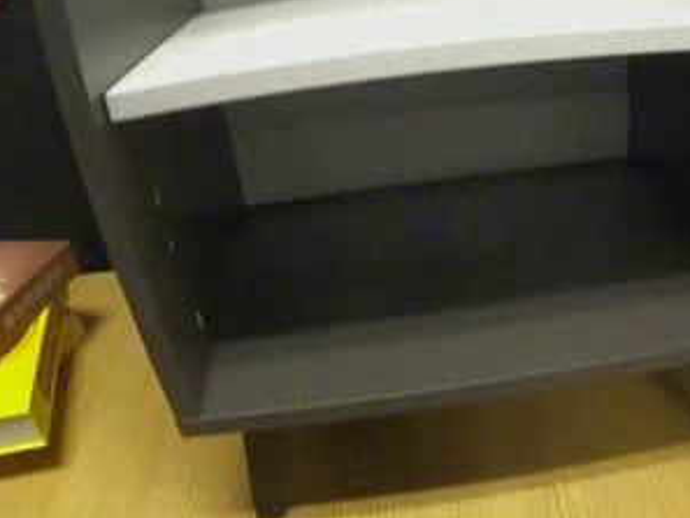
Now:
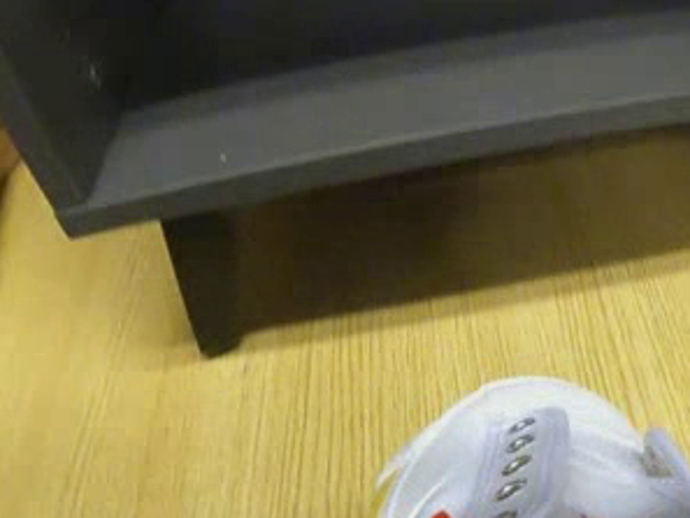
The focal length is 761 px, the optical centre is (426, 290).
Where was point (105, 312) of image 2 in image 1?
[174, 479]
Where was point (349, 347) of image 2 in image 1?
out of view
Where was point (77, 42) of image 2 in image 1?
[190, 289]
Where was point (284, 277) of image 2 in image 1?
[322, 459]
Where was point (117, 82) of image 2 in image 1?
[210, 320]
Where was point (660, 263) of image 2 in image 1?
[602, 465]
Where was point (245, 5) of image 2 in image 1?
[299, 252]
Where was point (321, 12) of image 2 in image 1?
[361, 268]
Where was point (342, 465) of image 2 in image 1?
out of view
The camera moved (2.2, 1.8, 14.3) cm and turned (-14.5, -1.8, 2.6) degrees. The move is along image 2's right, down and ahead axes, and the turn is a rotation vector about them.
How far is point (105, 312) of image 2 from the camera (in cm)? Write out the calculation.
Match in image 1: (174, 479)
Lens distortion: too large to triangulate
Depth ≈ 41.7 cm
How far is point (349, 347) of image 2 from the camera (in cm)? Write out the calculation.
Match in image 1: out of view, so can't triangulate
Depth ≈ 36.9 cm
